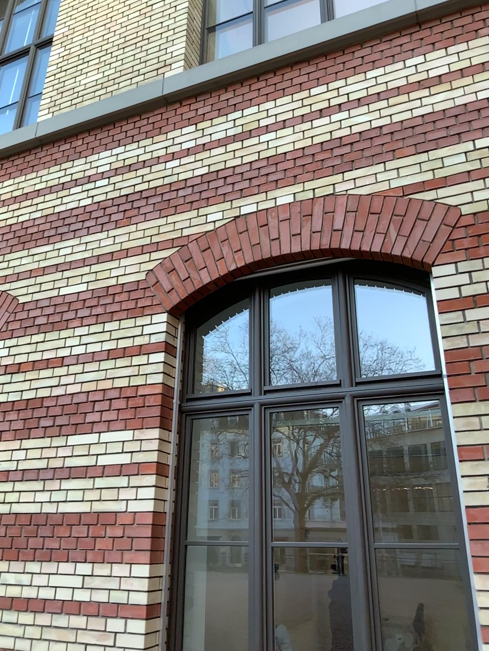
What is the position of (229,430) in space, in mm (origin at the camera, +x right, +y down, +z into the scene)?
(-124, 971, 4715)

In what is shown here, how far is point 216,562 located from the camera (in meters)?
4.48

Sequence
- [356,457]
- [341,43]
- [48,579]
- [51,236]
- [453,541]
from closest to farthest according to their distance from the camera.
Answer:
[453,541]
[356,457]
[48,579]
[341,43]
[51,236]

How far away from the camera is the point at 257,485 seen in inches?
126

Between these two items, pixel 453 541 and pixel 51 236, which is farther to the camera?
pixel 51 236

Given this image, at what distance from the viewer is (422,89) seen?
347 centimetres

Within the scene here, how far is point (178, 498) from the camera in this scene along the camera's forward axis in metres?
3.38

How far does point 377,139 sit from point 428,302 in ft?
3.87

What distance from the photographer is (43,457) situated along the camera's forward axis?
11.9ft

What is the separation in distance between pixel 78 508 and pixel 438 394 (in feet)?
7.42

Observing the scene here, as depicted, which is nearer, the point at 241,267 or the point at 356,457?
the point at 356,457

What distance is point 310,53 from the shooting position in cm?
394

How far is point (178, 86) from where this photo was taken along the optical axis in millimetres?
4320

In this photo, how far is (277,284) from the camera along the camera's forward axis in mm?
3729

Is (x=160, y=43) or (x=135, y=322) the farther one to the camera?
(x=160, y=43)

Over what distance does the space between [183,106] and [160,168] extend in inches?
22.2

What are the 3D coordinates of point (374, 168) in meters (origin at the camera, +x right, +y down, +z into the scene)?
(0.82, -0.95, 3.39)

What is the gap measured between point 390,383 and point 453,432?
0.44m

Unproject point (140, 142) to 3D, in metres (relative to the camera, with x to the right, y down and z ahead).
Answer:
(-0.84, -1.43, 4.38)

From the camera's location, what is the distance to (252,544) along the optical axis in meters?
3.12

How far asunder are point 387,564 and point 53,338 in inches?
106

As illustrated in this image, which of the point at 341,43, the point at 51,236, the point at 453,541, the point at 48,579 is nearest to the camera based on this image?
the point at 453,541

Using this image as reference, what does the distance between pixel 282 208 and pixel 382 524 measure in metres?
2.01
